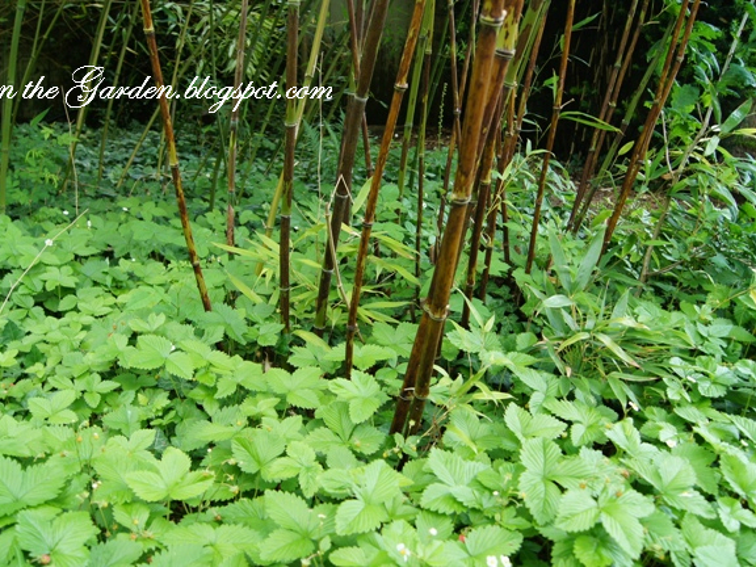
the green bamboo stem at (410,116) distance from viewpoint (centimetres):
224
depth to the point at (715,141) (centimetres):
222
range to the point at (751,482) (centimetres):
150
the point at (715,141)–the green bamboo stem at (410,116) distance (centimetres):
86
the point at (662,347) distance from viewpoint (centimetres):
192
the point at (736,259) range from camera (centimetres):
241
